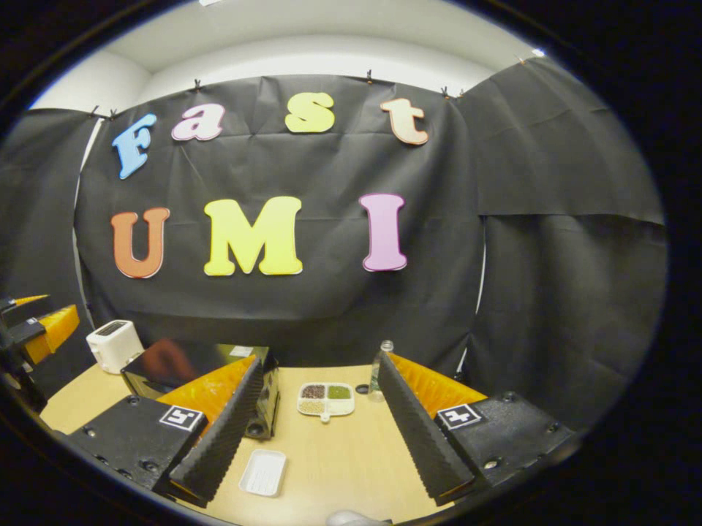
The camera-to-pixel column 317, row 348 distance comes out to 81.0cm.
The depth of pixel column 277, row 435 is 38.1cm.
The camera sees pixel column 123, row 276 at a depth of 59.2cm.
